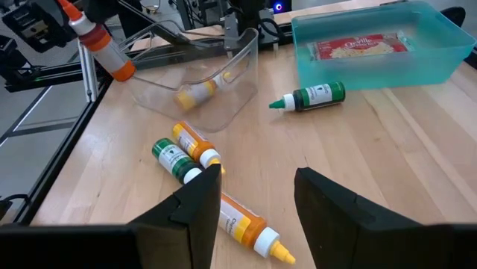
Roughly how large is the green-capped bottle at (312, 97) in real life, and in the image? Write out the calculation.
Physical size: about 12.0 cm
Edge pixels: (269, 106), (344, 91)
Size in the image = sqrt((344 - 269)^2 + (106 - 91)^2) = 76 px
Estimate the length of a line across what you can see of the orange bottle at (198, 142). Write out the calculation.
Physical size: about 3.3 cm
Edge pixels: (188, 153), (204, 137)
Size in the image = sqrt((204 - 188)^2 + (153 - 137)^2) = 23 px
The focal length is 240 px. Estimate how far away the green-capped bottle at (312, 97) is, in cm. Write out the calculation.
Depth = focal length * physical size / size in the image = 240 * 12.0 / 76 = 37.9 cm
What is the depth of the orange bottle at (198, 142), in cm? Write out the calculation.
Depth = focal length * physical size / size in the image = 240 * 3.3 / 23 = 34.4 cm
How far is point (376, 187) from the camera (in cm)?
29.0
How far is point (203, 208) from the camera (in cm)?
7.0
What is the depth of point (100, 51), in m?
0.320
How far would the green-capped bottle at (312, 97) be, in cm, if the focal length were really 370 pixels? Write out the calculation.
Depth = focal length * physical size / size in the image = 370 * 12.0 / 76 = 58.4 cm
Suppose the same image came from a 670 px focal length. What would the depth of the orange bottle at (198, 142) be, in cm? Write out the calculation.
Depth = focal length * physical size / size in the image = 670 * 3.3 / 23 = 96.1 cm
